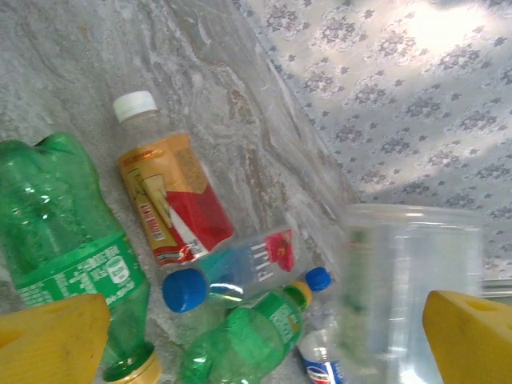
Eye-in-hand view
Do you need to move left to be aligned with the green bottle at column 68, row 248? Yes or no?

yes

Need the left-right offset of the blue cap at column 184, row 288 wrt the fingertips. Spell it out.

six centimetres left

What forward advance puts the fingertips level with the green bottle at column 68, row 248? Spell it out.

six centimetres

